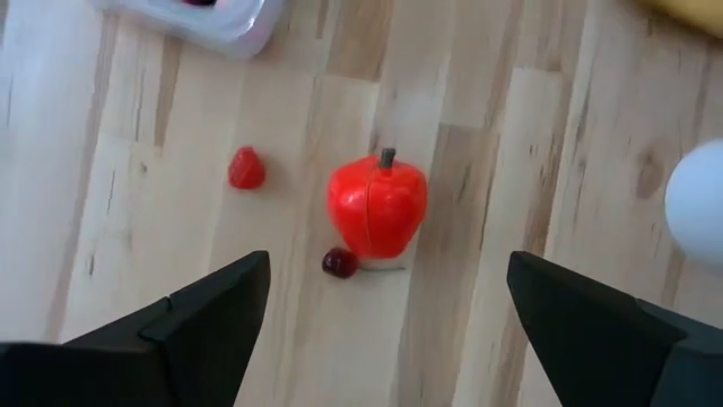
Input: Relative to the camera, what is the 3D location of the small red berry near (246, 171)? Give three values in centimetres along the axes x right, y up, z backward.
Output: -7.2, 2.2, -22.5
Input: What translation, in centimetres, carries the fingertip point onto the red toy apple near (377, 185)? Express it along the camera axes: x right, y up, z backward.
Output: -0.3, 3.0, -8.7
Input: Give the coordinates of the dark cherry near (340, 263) relative to where the fingertips meet when the gripper is closed, in centimetres, camera axes x right, y up, z backward.
Output: -2.5, -1.7, -12.1
